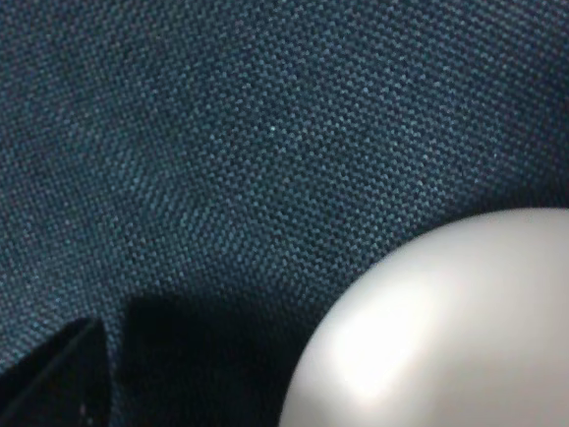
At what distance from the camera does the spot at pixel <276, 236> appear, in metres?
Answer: 0.128 metres
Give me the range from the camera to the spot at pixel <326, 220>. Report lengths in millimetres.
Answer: 126 millimetres
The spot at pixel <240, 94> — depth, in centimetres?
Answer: 12.6 centimetres
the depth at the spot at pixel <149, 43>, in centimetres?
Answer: 12.4 centimetres
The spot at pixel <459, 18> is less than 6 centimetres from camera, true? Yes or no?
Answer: no
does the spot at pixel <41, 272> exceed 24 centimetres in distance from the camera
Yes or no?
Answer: no
